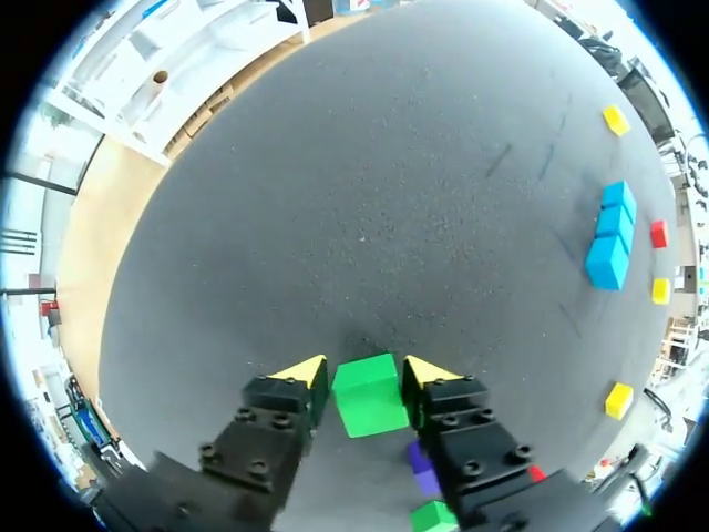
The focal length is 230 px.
1. Along the viewing direction, how far away is the green cube at [370, 396], in cm? A rough figure will do. Spell it out.
nine centimetres
